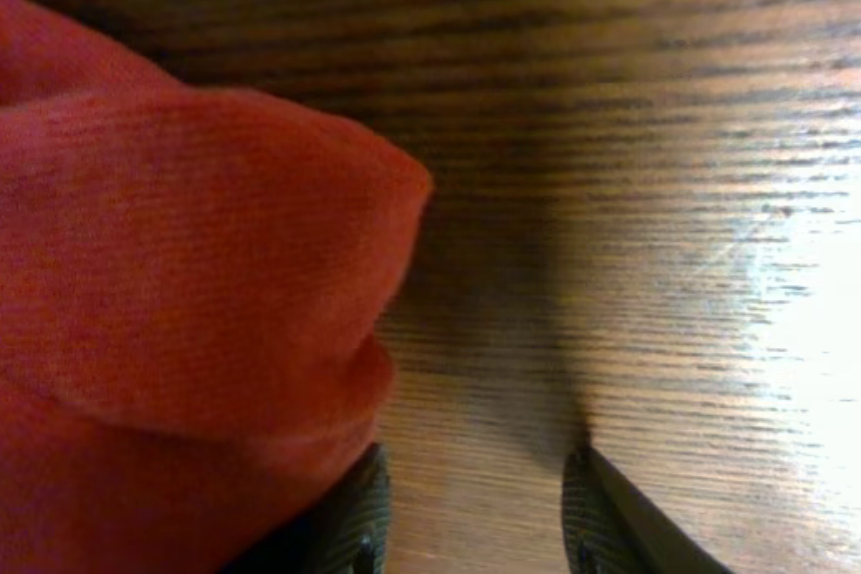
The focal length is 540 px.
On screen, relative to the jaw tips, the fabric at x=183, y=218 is higher.
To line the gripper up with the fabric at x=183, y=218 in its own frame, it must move 53 mm up.
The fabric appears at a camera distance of 57 mm.
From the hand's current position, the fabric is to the left.
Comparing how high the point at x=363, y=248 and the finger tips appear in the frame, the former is higher.
